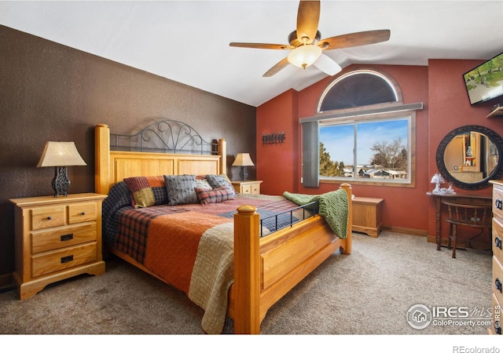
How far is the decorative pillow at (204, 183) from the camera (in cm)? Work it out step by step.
Opposite edges: (195, 186), (211, 186)
True size: about 22.1 cm
Size in pixels = 211 - 195 = 16 px
Focal length: about 230 px
Distance = focal length * true size / size in pixels = 230 * 22.1 / 16 = 317.7 cm
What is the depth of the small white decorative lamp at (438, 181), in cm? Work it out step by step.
Opposite edges: (436, 172), (440, 193)
True size: about 29.8 cm
Size in pixels = sqrt((440 - 436)^2 + (193 - 172)^2) = 21 px
Distance = focal length * true size / size in pixels = 230 * 29.8 / 21 = 326.4 cm
